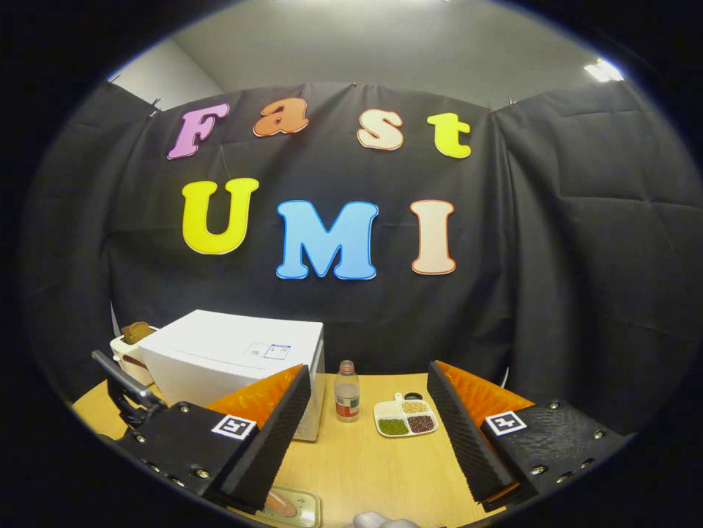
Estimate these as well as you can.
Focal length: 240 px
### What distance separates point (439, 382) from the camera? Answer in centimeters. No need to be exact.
roughly 11 centimeters

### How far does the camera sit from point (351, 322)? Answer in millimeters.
roughly 790 millimeters

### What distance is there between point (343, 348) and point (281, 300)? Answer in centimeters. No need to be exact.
roughly 29 centimeters

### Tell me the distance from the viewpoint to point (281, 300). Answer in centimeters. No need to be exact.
roughly 78 centimeters

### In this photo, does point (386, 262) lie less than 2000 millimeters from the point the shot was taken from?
yes

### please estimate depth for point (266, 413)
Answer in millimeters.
roughly 80 millimeters

